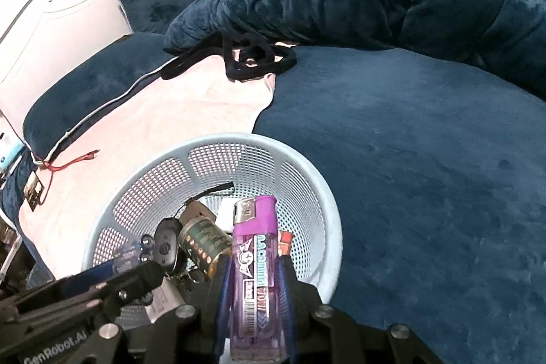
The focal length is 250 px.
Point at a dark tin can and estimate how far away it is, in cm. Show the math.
Pixel: (204, 241)
Edges: (191, 259), (219, 227)
Size in the image = sqrt((219 - 191)^2 + (259 - 227)^2) = 43 px
Physical size ≈ 4.2 cm
Depth = focal length * physical size / size in the image = 250 * 4.2 / 43 = 24.4 cm
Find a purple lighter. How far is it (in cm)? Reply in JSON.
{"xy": [256, 339], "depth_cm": 9.7}
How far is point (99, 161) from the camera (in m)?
0.456
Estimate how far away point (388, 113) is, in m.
0.341
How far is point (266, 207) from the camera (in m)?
0.125
